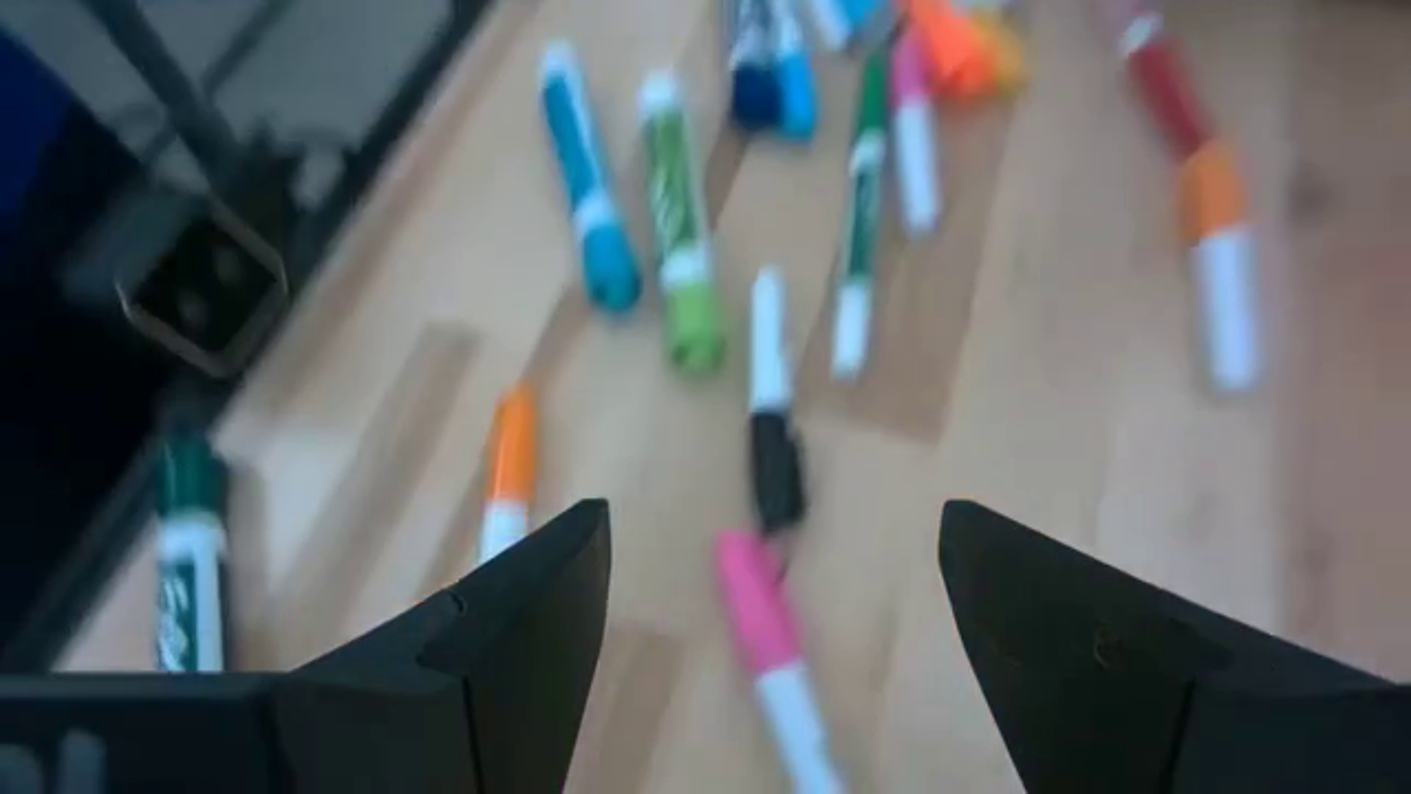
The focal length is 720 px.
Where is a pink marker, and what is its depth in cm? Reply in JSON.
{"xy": [752, 572], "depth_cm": 19.3}
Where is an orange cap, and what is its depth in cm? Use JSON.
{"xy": [516, 415], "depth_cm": 21.8}
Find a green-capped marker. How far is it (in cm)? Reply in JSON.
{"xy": [673, 177], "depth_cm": 24.2}
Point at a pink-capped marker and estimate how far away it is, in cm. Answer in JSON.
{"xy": [913, 113], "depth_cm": 25.0}
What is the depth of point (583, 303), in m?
0.24
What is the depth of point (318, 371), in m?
0.24
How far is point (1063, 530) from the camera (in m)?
0.19
